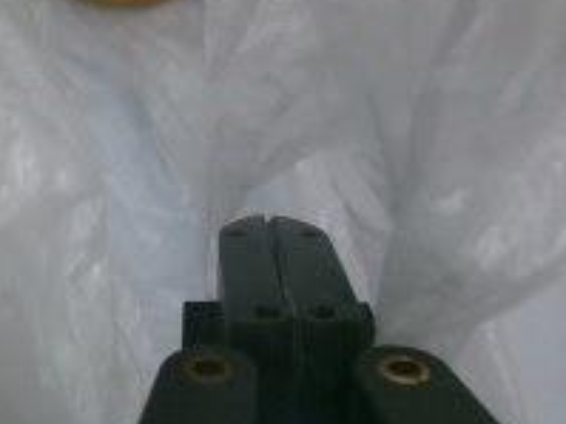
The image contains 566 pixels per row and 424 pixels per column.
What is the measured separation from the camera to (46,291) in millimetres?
135

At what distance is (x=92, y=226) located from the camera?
0.149m

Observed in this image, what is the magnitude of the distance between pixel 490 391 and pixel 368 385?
0.078 metres

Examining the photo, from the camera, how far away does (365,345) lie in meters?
0.080

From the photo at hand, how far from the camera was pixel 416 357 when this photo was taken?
0.247 ft

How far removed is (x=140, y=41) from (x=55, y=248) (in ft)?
0.240

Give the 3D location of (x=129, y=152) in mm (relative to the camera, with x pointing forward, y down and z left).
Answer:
(164, -16, 42)

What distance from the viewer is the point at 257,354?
7.9 centimetres

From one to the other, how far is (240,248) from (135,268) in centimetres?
5.4

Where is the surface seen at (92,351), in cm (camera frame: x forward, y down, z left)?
(12.5, 2.9, 4.0)

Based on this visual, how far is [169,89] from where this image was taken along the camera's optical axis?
17.4cm

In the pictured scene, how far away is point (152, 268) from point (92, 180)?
33 mm

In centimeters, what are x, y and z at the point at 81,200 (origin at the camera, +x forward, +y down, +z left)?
(15.4, -0.3, 5.2)

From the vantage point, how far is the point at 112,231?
0.489 feet

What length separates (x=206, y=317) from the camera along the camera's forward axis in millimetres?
86

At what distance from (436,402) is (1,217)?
0.401 ft

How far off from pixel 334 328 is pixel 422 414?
0.057ft

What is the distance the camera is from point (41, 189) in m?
0.154
